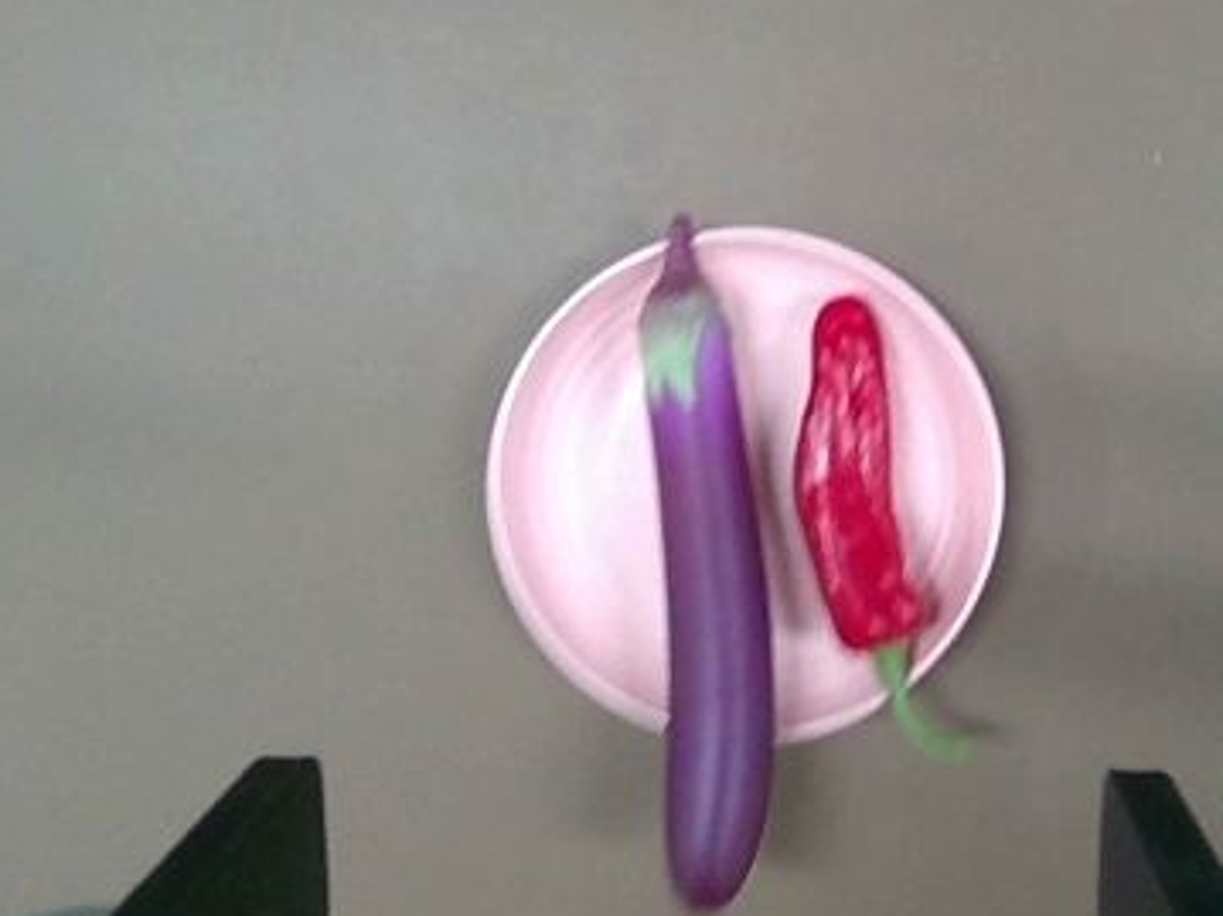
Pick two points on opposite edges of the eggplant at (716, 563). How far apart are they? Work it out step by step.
Physical size ≈ 3.6 cm
Opposite edges: (662, 566), (761, 562)
Apparent size = √((761 − 662)² + (566 − 562)²) = 99 px
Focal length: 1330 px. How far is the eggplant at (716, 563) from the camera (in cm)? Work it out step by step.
Depth = focal length × physical size ÷ apparent size = 1330 × 3.6 ÷ 99 = 48.4 cm
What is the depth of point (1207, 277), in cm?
52.5
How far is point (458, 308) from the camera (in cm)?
53.8
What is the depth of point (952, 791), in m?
0.535
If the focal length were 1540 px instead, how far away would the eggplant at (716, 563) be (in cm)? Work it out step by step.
Depth = focal length × physical size ÷ apparent size = 1540 × 3.6 ÷ 99 = 56.0 cm
